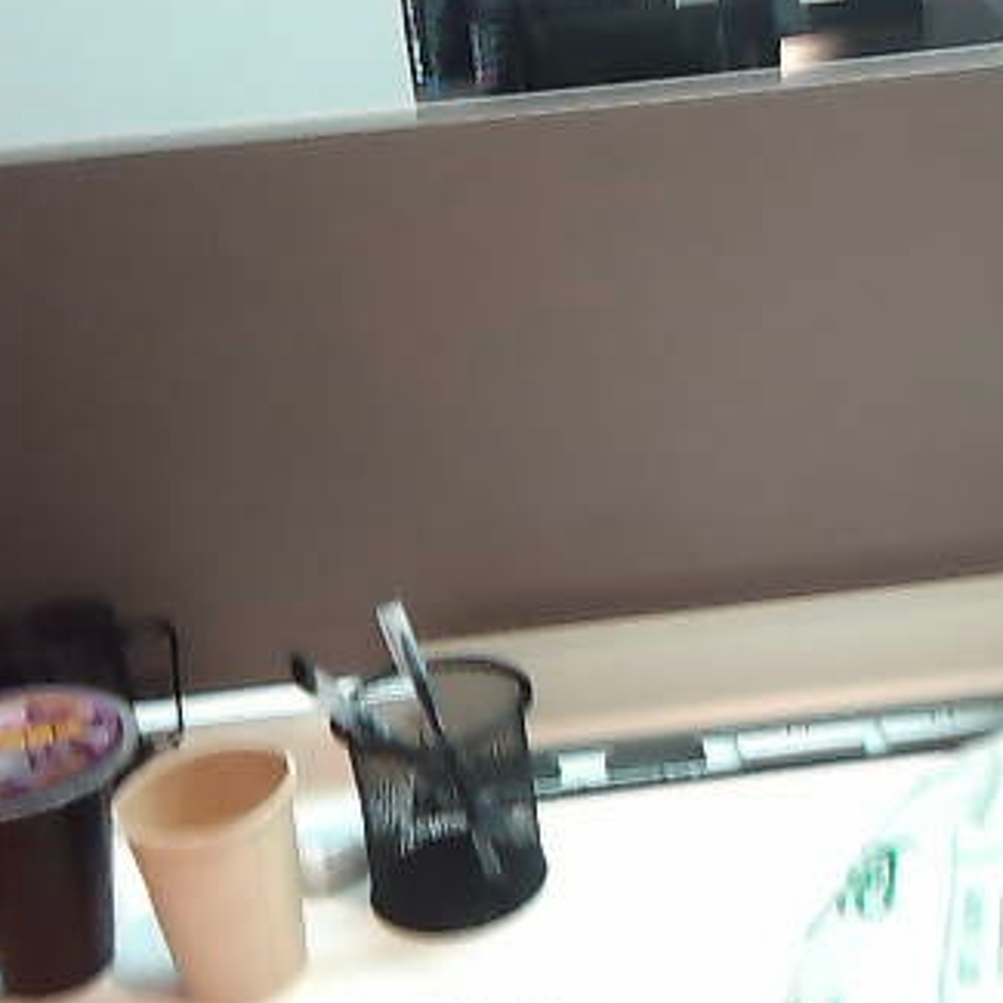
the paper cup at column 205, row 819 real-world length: 10.5 centimetres.
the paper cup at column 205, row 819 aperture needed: 6.0 centimetres.
